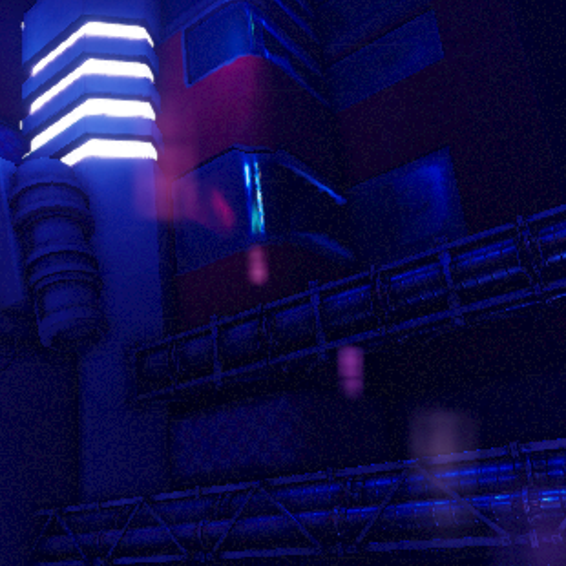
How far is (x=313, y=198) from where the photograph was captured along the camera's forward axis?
3064 centimetres

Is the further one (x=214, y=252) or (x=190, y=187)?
(x=190, y=187)

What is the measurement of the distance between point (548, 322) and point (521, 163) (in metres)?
7.85

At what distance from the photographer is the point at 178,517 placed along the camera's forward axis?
783 inches

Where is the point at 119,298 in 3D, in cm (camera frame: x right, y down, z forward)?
(-773, 81, 2799)

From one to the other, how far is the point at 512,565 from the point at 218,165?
21713mm

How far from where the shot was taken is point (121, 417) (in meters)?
26.1

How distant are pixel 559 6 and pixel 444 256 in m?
40.8

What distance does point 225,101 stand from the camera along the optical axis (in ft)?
97.7

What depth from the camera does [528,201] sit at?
27.5 meters

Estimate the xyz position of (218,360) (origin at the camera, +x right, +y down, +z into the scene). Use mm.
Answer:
(-2585, 3184, 23526)

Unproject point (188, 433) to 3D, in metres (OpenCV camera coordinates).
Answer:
(-4.12, 6.70, 25.58)

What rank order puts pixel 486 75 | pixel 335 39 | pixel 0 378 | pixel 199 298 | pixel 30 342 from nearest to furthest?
pixel 0 378 → pixel 30 342 → pixel 199 298 → pixel 486 75 → pixel 335 39

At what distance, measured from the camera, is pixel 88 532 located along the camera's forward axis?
22427 mm

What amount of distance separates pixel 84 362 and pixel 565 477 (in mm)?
20724

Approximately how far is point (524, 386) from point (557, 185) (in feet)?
30.8

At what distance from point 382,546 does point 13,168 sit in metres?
23.1

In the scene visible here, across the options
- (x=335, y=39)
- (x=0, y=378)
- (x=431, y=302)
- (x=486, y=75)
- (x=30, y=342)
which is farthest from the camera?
(x=335, y=39)

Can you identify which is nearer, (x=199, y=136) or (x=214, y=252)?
(x=214, y=252)

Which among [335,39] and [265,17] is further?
[335,39]

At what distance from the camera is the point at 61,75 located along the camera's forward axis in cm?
3389

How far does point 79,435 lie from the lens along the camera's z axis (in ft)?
85.2

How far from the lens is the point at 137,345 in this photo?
26.8 m
